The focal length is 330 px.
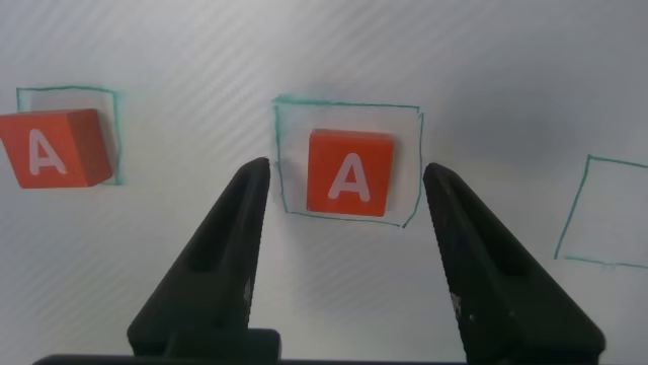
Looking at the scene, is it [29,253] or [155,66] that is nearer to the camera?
[155,66]

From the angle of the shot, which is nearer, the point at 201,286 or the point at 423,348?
the point at 201,286

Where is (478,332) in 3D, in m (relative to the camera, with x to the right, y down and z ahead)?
(0.043, 0.040, 0.089)

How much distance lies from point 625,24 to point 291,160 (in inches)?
4.95

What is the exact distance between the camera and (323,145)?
117mm

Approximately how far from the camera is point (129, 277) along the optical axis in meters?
0.161

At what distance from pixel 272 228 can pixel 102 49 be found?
0.320 ft

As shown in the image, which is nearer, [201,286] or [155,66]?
[201,286]

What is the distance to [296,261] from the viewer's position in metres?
0.150

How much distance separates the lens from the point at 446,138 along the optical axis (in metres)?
0.127

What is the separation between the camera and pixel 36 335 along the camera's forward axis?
178 mm

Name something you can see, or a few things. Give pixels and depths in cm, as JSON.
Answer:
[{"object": "block", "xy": [350, 172], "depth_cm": 11.9}]

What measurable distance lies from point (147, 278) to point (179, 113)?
85 millimetres

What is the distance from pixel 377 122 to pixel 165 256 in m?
0.115

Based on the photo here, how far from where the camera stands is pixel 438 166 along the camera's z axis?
126mm

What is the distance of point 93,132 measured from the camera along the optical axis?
0.131 meters

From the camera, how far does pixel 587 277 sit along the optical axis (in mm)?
143

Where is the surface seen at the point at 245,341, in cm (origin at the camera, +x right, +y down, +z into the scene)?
(-1.6, 3.3, 7.1)
